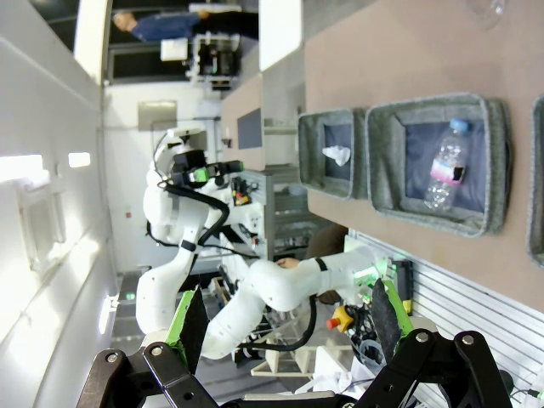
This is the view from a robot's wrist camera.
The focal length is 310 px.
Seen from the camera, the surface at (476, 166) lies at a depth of 1.5 ft.
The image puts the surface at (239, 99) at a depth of 7.2 ft.
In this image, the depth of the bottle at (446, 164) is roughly 1.5 ft.
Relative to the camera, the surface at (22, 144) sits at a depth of 6.8 ft.
